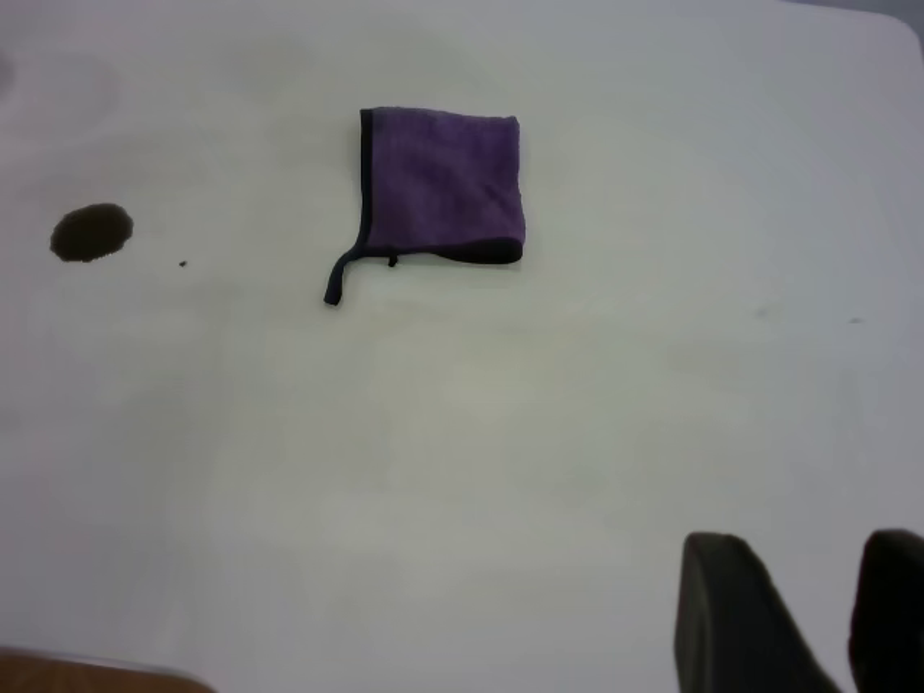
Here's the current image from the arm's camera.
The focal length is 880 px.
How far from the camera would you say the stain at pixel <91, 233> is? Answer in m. 0.574 meters
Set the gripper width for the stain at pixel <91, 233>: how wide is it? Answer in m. 0.053 meters
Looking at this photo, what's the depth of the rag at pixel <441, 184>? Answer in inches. 23.4 inches
